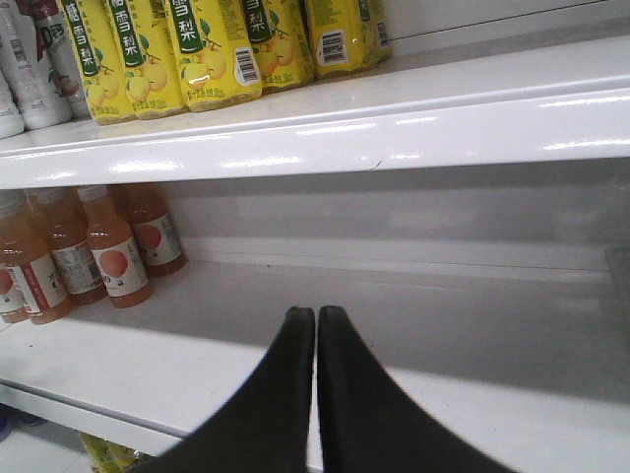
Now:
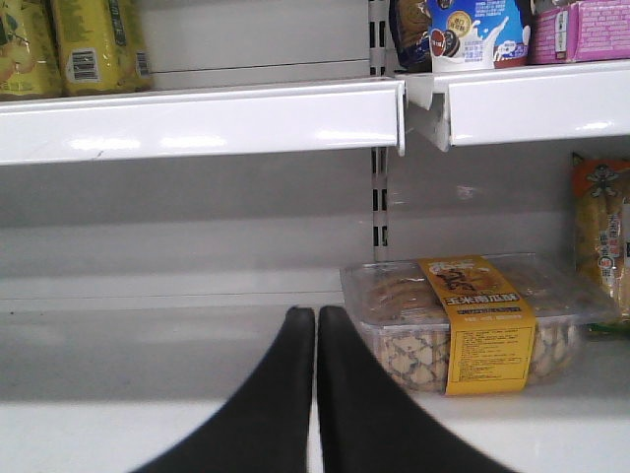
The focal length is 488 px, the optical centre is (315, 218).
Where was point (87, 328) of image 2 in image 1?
[330, 286]
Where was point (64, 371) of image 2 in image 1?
hidden
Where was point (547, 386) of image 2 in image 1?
out of view
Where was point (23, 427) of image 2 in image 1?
hidden
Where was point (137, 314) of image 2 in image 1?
[372, 276]
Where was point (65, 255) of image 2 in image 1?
[309, 219]
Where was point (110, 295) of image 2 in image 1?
[348, 256]
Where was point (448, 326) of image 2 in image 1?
out of view
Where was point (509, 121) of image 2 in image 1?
out of view
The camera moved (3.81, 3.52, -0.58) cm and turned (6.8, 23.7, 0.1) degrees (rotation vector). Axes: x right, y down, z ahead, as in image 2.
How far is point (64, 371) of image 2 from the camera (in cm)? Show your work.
In image 1: hidden, so can't triangulate
Estimated depth ≈ 55.6 cm
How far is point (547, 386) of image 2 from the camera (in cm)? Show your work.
In image 1: out of view, so can't triangulate
Estimated depth ≈ 46.4 cm
